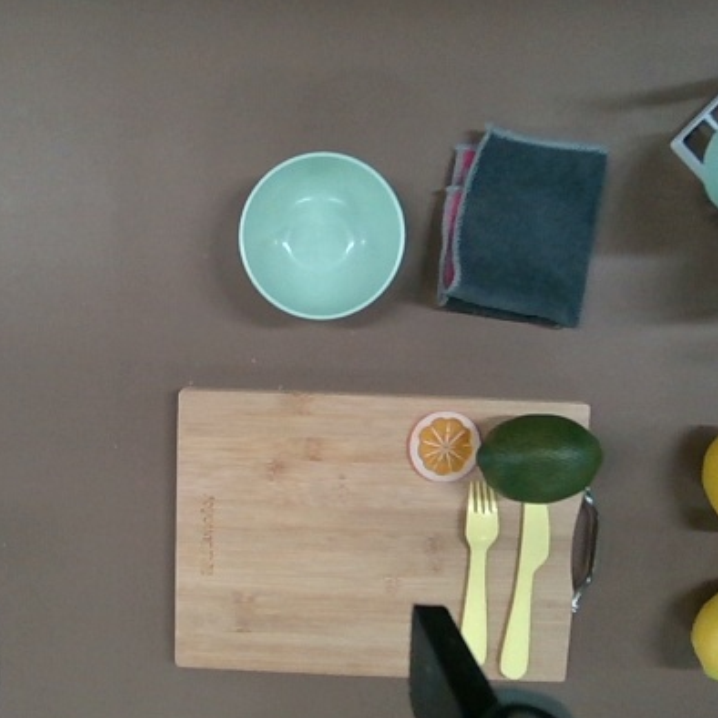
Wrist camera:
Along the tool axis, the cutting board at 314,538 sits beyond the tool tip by 403 mm.
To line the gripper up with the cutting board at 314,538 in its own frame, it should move 62 mm to the right and 131 mm down.
